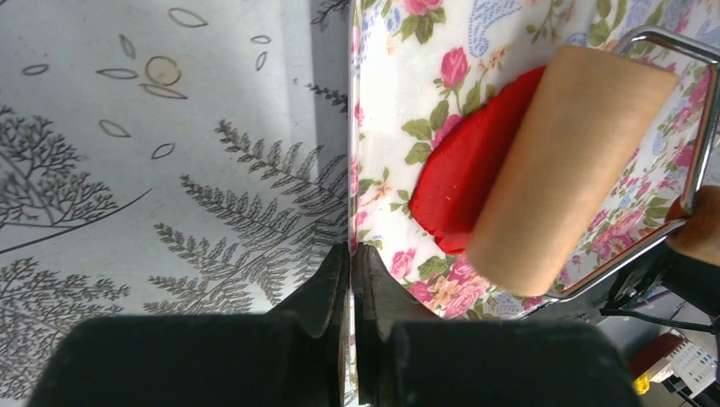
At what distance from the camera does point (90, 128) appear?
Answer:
About 8.9 cm
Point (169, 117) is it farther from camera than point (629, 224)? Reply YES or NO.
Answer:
NO
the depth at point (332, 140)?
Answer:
About 12.4 cm
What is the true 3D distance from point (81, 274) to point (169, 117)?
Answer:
About 5.6 cm
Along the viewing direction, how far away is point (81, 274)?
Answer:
About 10.7 cm
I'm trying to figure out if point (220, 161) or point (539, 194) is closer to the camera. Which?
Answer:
Point (220, 161)
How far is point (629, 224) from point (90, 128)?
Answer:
About 36.1 cm
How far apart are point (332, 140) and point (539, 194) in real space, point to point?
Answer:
About 8.0 cm
